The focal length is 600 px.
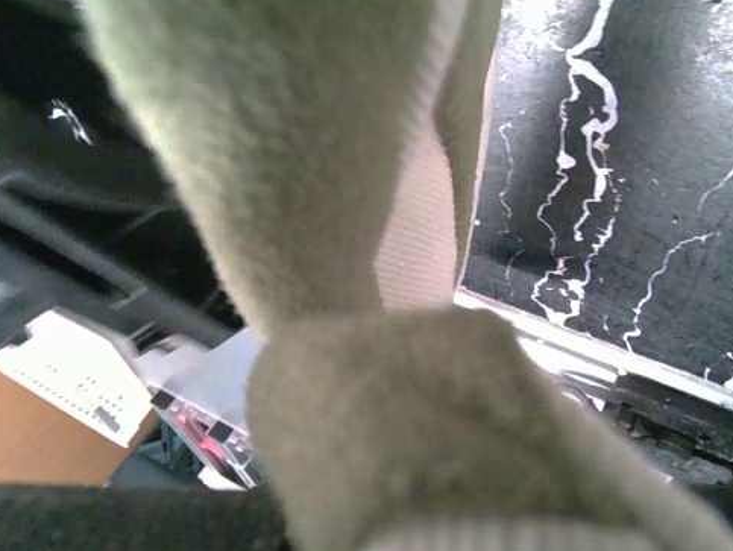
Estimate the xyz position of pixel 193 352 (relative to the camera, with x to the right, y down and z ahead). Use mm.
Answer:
(-195, 88, 684)

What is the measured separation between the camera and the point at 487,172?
0.248 metres

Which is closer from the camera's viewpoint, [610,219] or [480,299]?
[610,219]

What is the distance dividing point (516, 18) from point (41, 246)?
15.5 cm

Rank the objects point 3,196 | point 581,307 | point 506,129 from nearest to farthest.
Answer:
point 3,196
point 506,129
point 581,307

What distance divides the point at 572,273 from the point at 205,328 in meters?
0.164

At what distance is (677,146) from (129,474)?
2.876 meters

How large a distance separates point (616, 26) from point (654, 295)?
11.8 centimetres

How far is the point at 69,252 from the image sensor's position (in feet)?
0.476

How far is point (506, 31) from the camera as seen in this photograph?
19.8 centimetres

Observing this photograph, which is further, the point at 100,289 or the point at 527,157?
the point at 527,157

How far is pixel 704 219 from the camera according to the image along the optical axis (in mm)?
207

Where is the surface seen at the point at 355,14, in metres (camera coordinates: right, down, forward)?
(-0.001, -0.027, 0.064)

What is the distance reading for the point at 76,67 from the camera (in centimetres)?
18.2

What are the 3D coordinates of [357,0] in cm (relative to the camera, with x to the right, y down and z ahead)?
(-0.1, -2.9, 6.3)

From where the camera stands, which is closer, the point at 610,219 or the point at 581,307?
the point at 610,219

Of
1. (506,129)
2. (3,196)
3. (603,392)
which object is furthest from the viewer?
(603,392)

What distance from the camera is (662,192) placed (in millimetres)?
209

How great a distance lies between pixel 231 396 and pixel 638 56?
2.143 ft

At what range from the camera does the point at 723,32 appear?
0.533 feet

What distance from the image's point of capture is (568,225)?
0.245 meters

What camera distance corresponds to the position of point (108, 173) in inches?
5.51

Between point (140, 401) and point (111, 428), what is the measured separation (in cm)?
5.6
